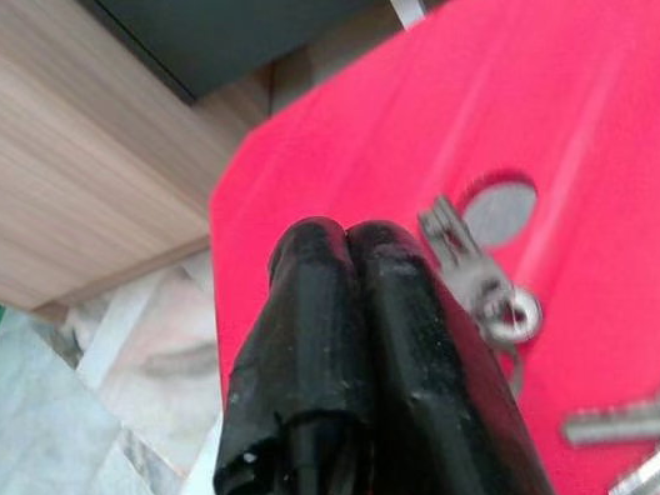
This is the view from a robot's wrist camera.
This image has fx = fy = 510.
Question: Please give distance of the spot at (175, 451) from the spot at (628, 119). Give it in cm.
Answer: 80.8 centimeters

Question: Quick check: how far is the spot at (526, 24) from the spot at (516, 366)? Give it in cm.
Answer: 15.2 centimeters

Question: Give me the depth of the spot at (526, 24). Give it in cm.
Answer: 21.8 centimeters

Question: The spot at (516, 366) is it farther from camera than the spot at (445, 69)?
Answer: no

Question: As seen in the photo, which lies farther from the camera: the spot at (628, 119) or the spot at (175, 451)?
Answer: the spot at (175, 451)

